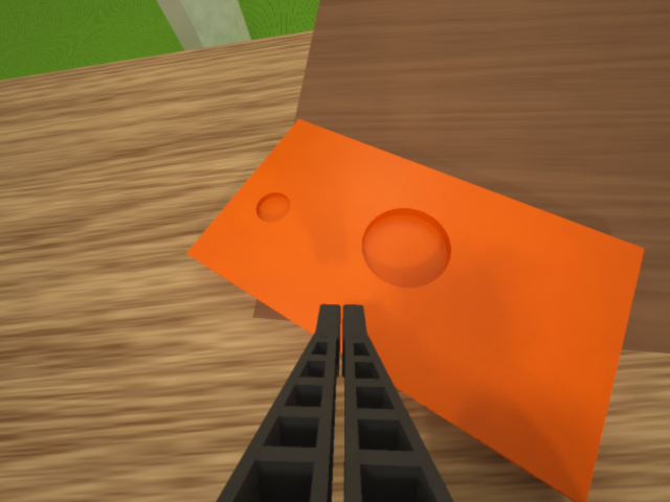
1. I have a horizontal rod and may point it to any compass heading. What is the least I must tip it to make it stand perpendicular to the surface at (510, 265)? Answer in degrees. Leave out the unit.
90
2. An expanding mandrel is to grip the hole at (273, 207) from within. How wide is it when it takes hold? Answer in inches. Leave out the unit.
0.9
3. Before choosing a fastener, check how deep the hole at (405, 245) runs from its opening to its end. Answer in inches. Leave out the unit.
0.3
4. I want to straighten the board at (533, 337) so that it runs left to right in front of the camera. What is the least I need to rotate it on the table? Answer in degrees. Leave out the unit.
31
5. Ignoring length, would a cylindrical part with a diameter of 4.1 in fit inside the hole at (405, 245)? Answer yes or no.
no
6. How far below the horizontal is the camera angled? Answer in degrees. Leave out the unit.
66
